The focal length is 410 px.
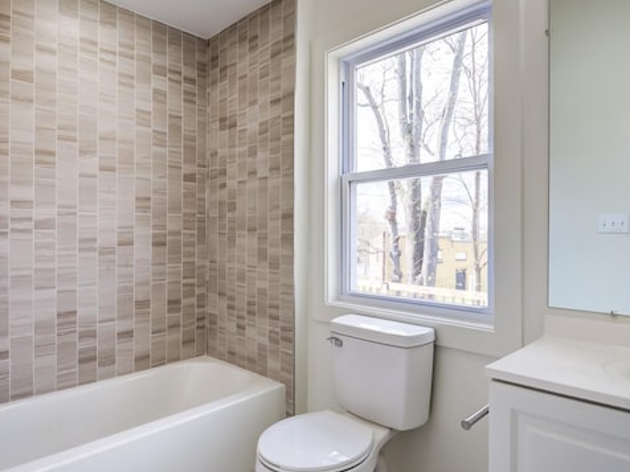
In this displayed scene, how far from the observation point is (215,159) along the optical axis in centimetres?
258

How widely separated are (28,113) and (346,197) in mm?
1607

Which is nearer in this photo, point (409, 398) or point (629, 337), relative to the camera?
point (629, 337)

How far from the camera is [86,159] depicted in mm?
2098

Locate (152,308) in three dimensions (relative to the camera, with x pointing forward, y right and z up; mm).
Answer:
(2383, -960, -429)

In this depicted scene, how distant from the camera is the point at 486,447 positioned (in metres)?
1.53

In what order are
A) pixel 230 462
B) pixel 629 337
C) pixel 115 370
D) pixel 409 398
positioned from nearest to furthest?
pixel 629 337, pixel 409 398, pixel 230 462, pixel 115 370

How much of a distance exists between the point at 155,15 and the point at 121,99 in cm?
55

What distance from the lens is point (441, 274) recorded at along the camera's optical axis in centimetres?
182

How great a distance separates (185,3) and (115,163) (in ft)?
3.13

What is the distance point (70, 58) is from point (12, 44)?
25 centimetres

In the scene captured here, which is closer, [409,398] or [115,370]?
[409,398]

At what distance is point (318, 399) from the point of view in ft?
7.02

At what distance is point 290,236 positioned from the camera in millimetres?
2145

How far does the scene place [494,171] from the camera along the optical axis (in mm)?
1528

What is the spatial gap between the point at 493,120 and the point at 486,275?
0.61 m

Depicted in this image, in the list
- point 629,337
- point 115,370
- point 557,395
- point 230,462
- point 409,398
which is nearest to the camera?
point 557,395

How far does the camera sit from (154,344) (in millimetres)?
2384

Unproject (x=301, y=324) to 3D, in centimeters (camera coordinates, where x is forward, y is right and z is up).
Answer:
(216, -8, -47)

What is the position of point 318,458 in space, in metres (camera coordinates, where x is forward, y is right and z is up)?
(1.37, 0.01, -0.74)

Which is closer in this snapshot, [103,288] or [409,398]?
[409,398]

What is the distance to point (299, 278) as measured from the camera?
215cm

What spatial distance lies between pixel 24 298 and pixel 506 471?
208 cm
